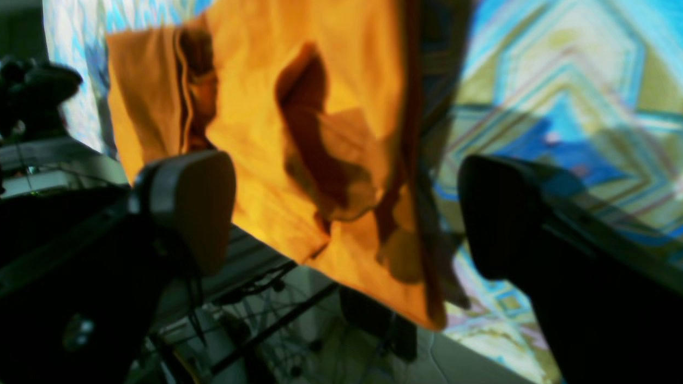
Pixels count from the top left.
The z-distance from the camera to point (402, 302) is 133 millimetres.
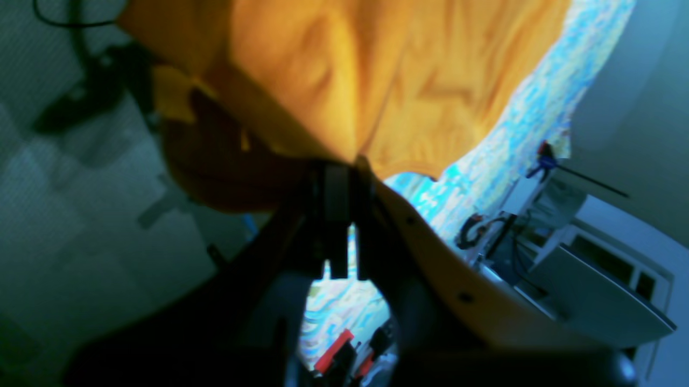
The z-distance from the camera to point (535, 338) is 50 millimetres.
